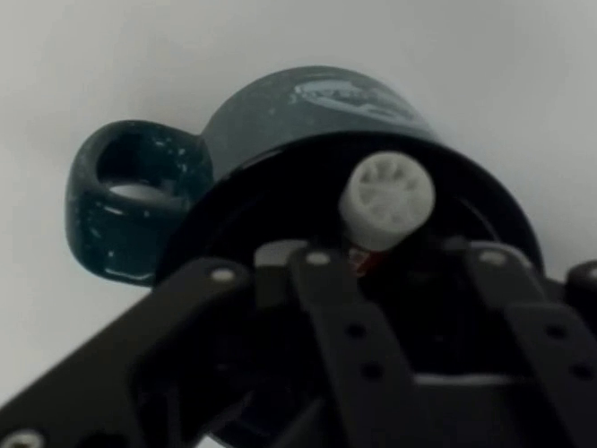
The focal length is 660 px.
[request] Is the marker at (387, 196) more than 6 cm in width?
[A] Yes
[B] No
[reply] B
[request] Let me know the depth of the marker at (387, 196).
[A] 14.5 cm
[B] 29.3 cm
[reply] A
